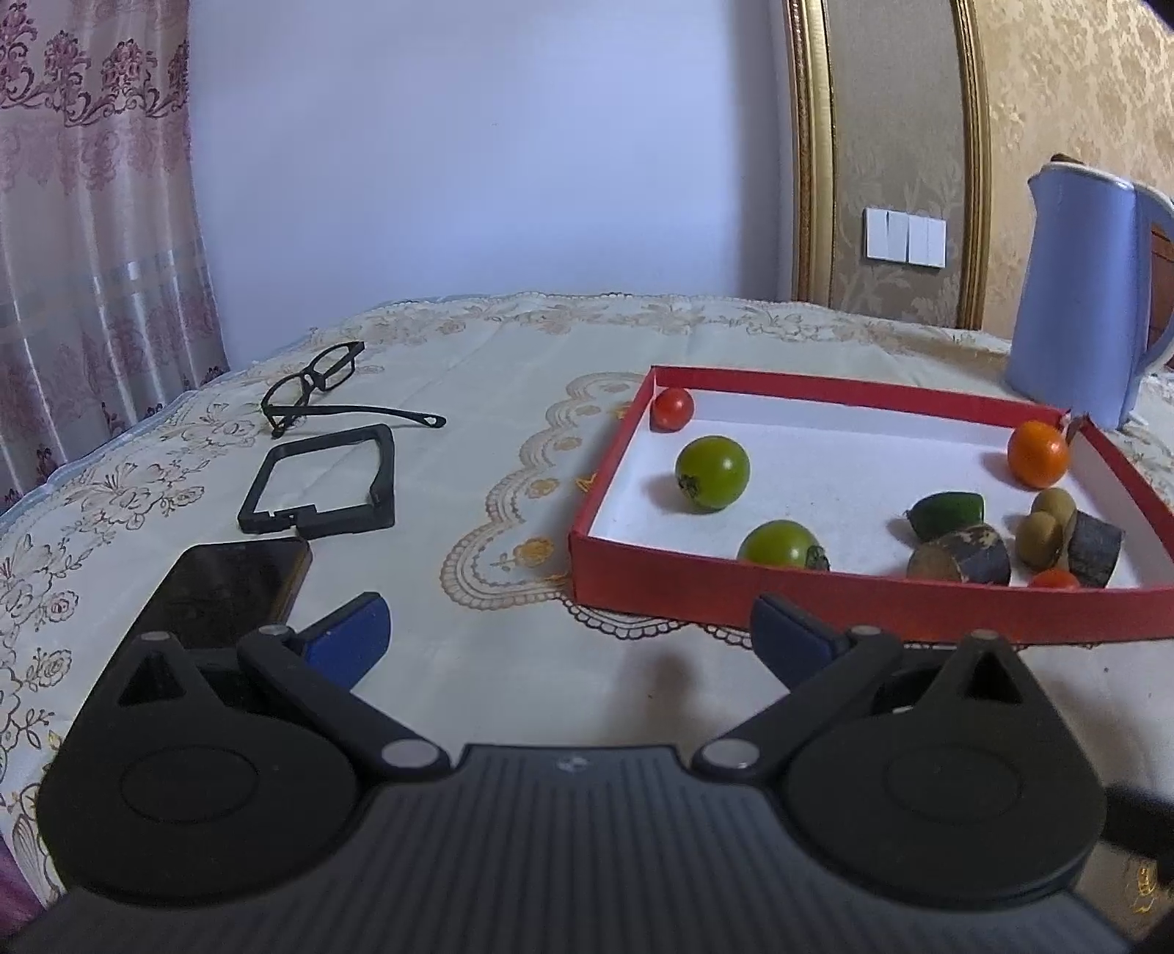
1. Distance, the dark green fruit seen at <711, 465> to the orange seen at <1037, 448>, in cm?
21.0
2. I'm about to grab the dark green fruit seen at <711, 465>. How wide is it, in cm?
3.4
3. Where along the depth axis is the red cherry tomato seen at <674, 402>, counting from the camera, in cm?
32.5
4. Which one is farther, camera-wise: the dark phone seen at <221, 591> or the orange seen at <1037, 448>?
orange
